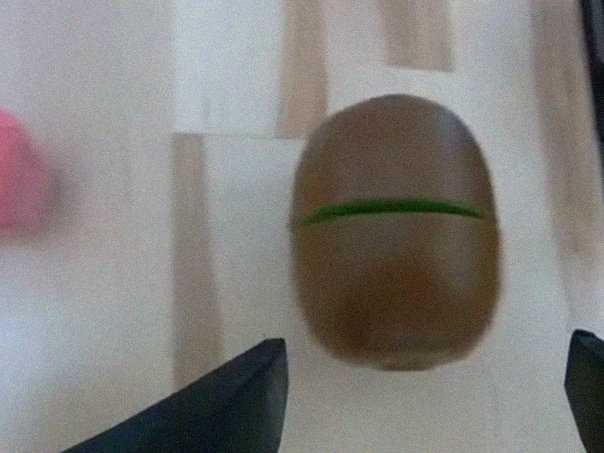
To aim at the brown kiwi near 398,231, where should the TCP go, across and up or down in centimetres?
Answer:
0.5 centimeters to the left, 2.4 centimeters up
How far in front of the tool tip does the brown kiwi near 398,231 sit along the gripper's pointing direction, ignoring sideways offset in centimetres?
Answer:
1.1 centimeters
